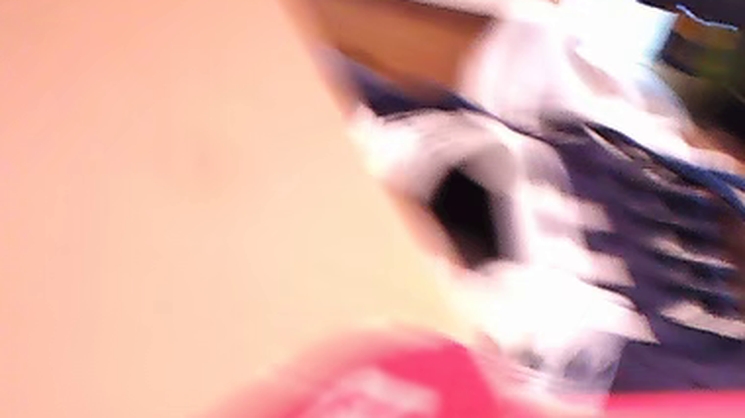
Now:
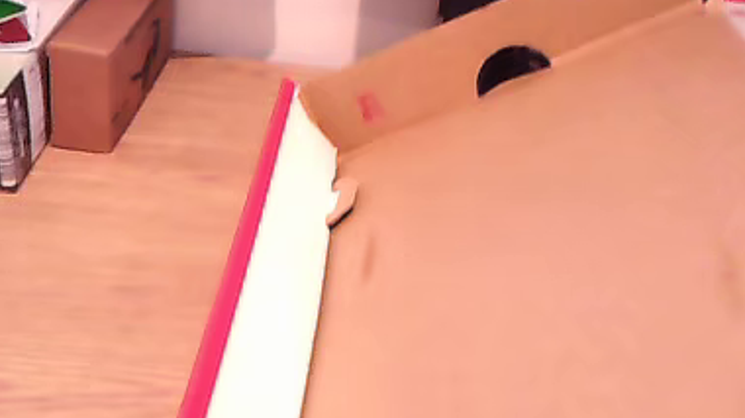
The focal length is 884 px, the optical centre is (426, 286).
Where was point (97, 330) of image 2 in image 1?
out of view
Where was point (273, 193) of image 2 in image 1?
out of view
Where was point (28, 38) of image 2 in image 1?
out of view
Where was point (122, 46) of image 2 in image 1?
out of view
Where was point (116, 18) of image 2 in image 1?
out of view
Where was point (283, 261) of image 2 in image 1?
out of view
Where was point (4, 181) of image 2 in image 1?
out of view
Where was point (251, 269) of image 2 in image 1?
out of view
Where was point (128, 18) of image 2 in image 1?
out of view
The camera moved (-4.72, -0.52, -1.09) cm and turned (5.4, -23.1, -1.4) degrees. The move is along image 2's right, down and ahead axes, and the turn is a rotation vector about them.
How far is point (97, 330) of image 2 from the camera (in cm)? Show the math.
Match in image 1: out of view, so can't triangulate
Estimated depth ~ 34.3 cm
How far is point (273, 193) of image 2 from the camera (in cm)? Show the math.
Match in image 1: out of view, so can't triangulate
Estimated depth ~ 35.7 cm
